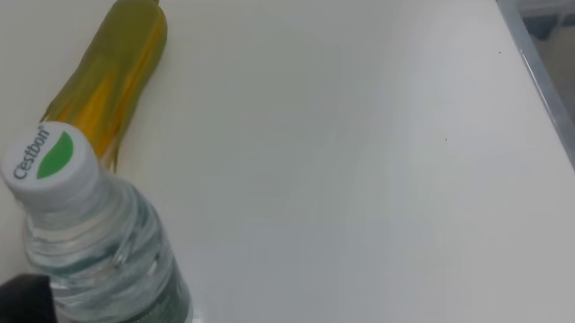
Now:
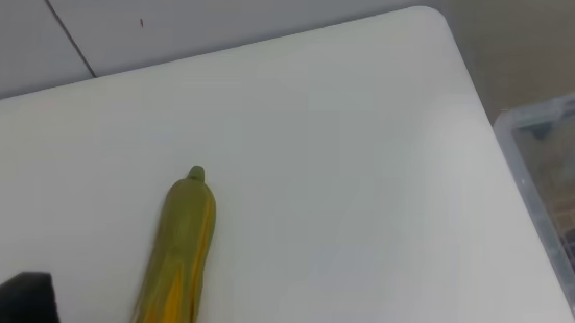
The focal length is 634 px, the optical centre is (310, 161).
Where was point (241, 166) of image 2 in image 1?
[205, 10]
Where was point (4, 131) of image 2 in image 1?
out of view
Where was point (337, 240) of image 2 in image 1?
[307, 89]
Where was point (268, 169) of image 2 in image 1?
[236, 16]
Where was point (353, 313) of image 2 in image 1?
[318, 160]
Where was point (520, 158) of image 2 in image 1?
[525, 30]
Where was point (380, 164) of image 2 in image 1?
[365, 23]
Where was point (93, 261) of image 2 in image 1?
[11, 82]
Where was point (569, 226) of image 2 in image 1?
hidden
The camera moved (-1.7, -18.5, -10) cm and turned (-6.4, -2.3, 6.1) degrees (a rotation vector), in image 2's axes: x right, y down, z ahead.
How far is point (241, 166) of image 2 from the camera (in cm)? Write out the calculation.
Same point in image 1: (205, 10)
Lens distortion: small
Without the rotation = (205, 10) rotated by (6.4, 2.3, -6.1) degrees = (208, -55)
Shift in y = -55 - 166 = -221 px
Pixels from centre = -55 - 161 = -216 px
Depth = (focal length * move down - pixels from centre * move ahead) / shift = (634 * (-18.5) - (-216) * (-10)) / (-221) = (-11729 - 2160) / (-221) = -13889 / (-221) = 62.8 cm
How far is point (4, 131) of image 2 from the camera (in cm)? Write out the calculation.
Same point in image 1: out of view, so can't triangulate
Depth ≈ 67.3 cm
